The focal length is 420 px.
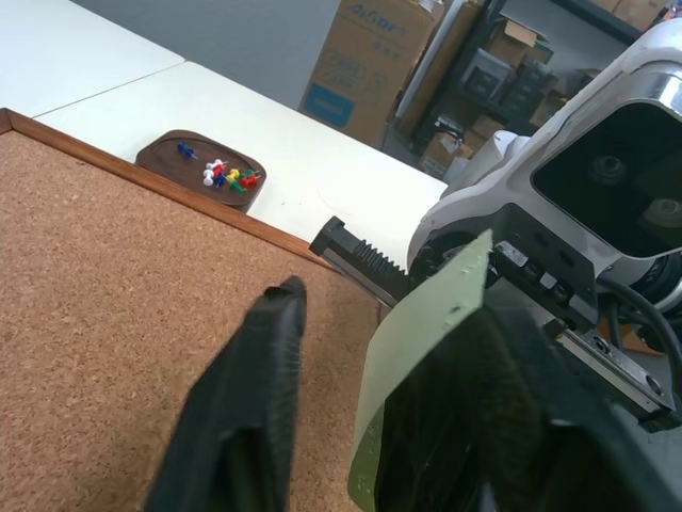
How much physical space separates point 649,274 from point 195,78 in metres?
0.522

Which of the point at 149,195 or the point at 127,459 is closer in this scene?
the point at 127,459

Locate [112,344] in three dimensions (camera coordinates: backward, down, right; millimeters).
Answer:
(-179, 36, -98)

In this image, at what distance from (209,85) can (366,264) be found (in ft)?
1.567

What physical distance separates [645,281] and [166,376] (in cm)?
26.5

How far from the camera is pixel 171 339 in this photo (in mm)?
193

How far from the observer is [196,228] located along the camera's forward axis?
0.264 m

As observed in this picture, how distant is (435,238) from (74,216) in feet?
0.644

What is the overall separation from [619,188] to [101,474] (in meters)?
0.183

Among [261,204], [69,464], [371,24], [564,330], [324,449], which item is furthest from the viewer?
[371,24]

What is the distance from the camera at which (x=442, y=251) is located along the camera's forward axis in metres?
0.140

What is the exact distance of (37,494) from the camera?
13.0cm

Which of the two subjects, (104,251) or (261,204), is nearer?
(104,251)

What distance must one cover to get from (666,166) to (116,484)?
189 millimetres

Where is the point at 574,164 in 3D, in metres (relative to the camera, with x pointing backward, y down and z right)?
(-0.112, -0.025, 0.063)

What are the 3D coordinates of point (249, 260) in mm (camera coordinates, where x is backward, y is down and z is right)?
(-263, 1, -56)

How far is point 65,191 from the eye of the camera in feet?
0.781

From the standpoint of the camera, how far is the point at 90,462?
14.2cm

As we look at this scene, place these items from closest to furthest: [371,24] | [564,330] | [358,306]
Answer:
[564,330], [358,306], [371,24]

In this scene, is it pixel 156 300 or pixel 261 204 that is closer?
pixel 156 300

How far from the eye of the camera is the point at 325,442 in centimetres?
18.8

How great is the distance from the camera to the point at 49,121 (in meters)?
0.327

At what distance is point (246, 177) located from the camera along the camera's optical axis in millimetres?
340
